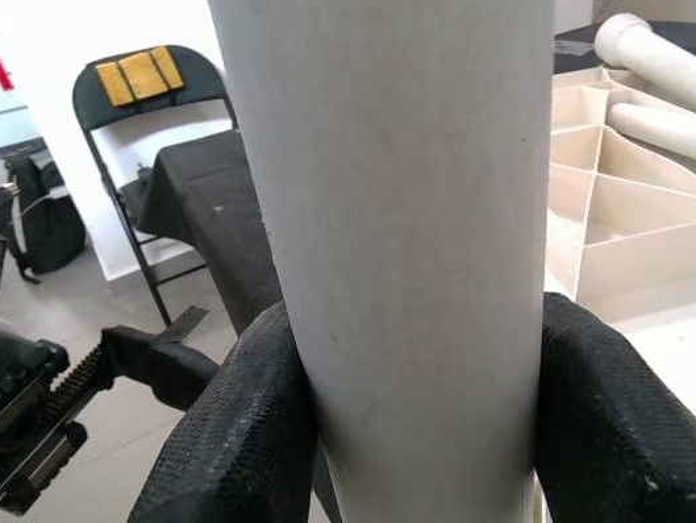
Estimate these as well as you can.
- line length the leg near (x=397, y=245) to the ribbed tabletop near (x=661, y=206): 336 mm
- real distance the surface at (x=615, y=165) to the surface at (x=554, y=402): 381 mm
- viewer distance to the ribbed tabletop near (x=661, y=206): 328 mm
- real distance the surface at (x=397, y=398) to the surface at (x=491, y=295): 17 mm
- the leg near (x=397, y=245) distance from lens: 57 mm
